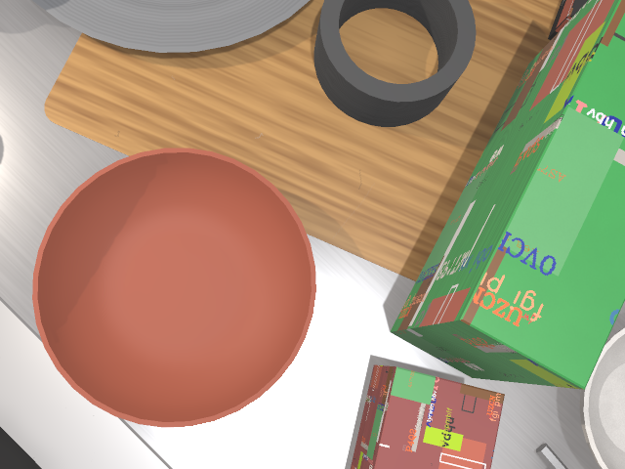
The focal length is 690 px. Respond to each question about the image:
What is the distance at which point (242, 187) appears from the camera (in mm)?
436

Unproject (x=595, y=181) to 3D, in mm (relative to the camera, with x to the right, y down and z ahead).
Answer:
(127, -24, 311)

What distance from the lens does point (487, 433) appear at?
0.37m

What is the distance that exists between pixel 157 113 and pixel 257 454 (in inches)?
9.07

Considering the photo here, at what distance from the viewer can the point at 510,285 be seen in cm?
30.0

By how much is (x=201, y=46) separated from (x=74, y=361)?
8.44 inches

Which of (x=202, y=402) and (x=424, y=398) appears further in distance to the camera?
(x=202, y=402)

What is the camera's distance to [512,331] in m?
0.30

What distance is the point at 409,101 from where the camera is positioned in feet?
1.41

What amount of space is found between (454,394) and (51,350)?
0.751 ft

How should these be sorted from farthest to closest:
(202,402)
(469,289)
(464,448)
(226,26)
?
(226,26), (202,402), (464,448), (469,289)

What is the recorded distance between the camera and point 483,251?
32.0 cm

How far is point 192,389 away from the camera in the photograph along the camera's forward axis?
0.42 m

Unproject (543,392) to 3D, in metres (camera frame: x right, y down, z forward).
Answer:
(0.151, 0.103, 0.453)

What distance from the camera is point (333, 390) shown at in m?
0.44

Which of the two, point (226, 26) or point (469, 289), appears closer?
point (469, 289)

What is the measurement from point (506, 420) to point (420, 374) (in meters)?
0.11

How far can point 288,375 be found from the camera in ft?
1.45

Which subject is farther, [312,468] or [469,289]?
[312,468]

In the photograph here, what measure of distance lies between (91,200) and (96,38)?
11.0 centimetres

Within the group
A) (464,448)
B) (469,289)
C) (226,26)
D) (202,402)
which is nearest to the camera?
(469,289)

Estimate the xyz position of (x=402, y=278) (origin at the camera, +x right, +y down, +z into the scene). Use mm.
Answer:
(60, 29, 458)

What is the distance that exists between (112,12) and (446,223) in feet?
0.86
